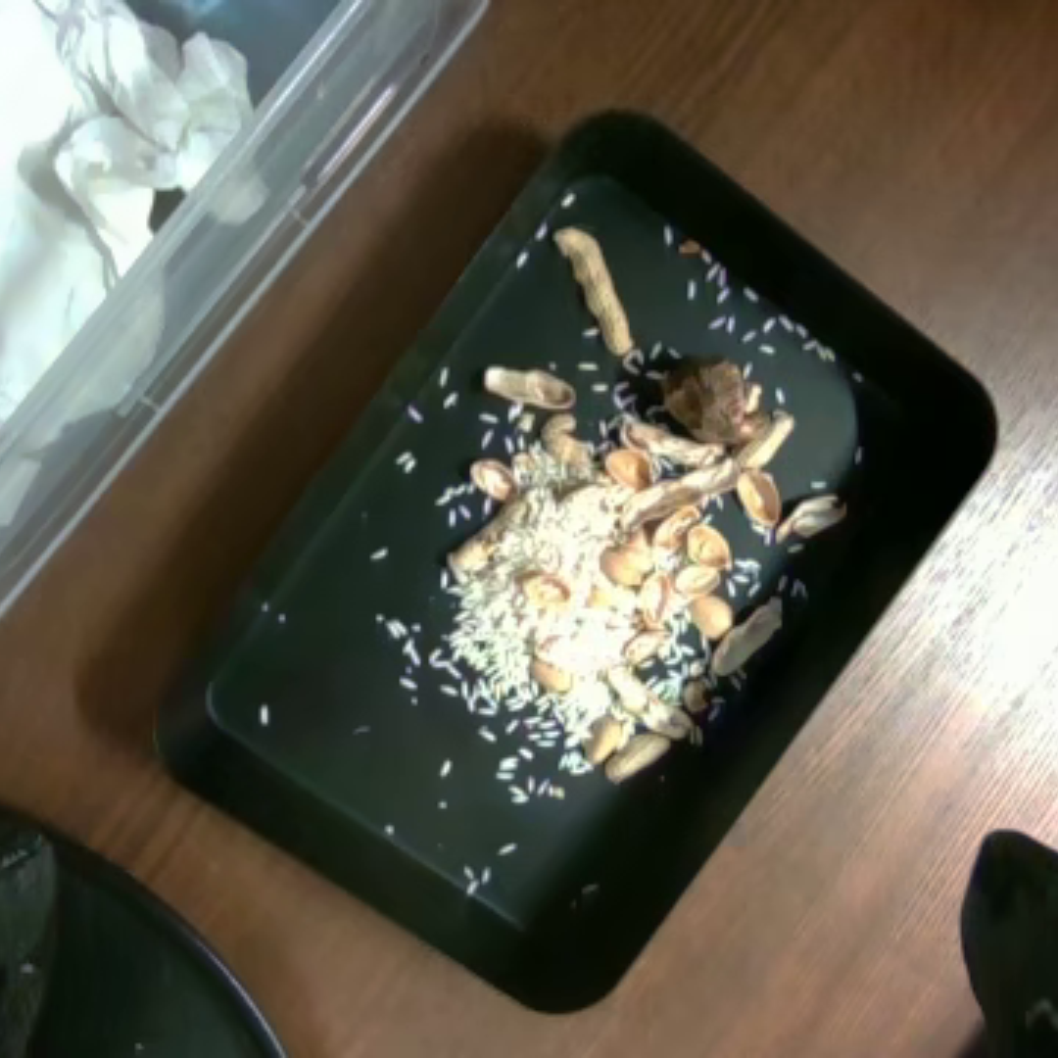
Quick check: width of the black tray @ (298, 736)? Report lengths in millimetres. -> 196 millimeters
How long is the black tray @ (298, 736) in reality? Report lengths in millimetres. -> 279 millimeters
